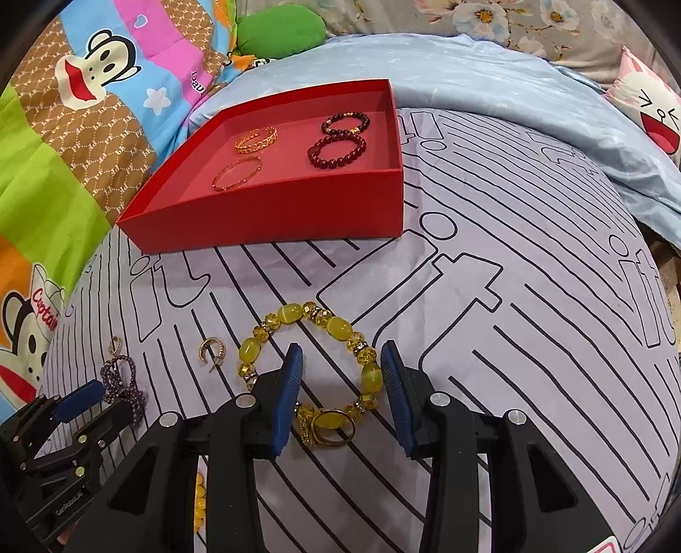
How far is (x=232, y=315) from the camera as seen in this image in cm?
15.3

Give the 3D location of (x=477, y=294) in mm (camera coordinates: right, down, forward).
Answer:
(76, 4, 134)

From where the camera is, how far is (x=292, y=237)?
0.172 m

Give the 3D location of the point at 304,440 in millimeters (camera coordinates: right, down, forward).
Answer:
(-18, 73, 109)

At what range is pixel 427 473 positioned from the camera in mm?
91

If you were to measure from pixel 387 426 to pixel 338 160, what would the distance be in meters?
0.209

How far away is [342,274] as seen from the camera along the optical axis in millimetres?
155

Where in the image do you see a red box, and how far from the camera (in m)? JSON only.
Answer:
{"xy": [273, 215], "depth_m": 0.154}

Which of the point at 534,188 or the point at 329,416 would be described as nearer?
the point at 329,416

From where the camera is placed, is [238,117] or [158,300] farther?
[238,117]

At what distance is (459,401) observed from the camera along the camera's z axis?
0.240ft

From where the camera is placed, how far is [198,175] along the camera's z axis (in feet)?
0.890

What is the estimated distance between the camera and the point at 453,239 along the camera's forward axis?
15.7 centimetres

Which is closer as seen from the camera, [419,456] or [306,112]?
[419,456]

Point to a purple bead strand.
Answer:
[121, 385]

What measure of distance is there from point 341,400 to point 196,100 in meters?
0.605

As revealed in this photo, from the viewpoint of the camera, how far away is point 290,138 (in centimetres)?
27.6

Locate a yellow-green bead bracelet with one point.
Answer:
(315,361)

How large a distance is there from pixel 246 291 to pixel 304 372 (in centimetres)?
6.7

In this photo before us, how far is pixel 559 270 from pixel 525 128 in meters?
0.250
